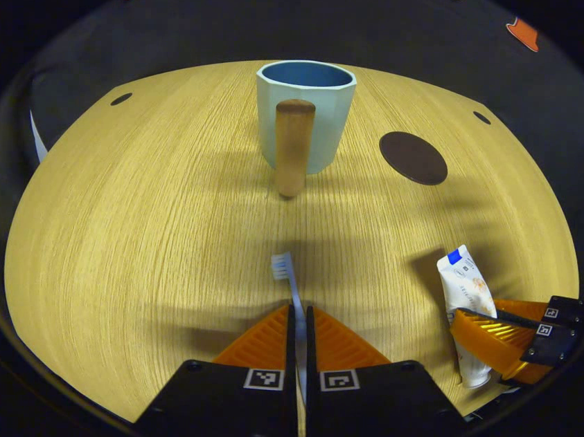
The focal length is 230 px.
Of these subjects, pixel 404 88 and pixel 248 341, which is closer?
pixel 248 341

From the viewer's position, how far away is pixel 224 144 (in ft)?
0.740

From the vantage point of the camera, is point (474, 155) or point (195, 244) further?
point (474, 155)

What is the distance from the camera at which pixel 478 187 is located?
0.725ft

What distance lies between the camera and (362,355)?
0.078 m

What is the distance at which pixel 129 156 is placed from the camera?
21.8 cm

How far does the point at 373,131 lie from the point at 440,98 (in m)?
0.308

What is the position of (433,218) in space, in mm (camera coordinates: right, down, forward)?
(141, 1, 190)

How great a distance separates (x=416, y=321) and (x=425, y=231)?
0.310ft

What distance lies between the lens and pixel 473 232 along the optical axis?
0.185m

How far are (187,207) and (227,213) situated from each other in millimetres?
41

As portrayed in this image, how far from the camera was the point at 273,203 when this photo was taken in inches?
7.50

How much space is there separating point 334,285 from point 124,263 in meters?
0.187

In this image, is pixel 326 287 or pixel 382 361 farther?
pixel 326 287

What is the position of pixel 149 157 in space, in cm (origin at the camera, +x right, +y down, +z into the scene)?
(-17.2, -8.3, 21.7)

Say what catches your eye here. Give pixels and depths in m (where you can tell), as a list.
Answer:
- wooden desktop (134, 226): 0.175 m
- pale blue cup (306, 112)
- tube (463, 285)
- toothbrush (286, 272)
- dark round coaster (413, 157)

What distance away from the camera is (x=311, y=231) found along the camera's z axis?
18.0cm

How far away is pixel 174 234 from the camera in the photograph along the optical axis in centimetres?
17.4
